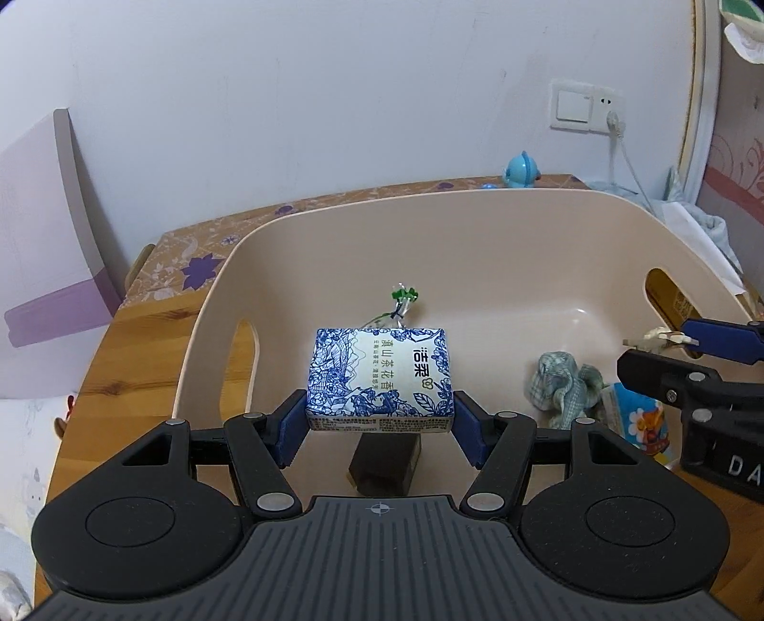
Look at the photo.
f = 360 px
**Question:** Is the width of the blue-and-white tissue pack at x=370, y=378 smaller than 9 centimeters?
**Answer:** yes

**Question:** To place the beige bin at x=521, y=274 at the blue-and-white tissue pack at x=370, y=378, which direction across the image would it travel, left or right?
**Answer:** left

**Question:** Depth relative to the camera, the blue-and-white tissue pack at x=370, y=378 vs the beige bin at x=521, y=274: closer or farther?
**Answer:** closer

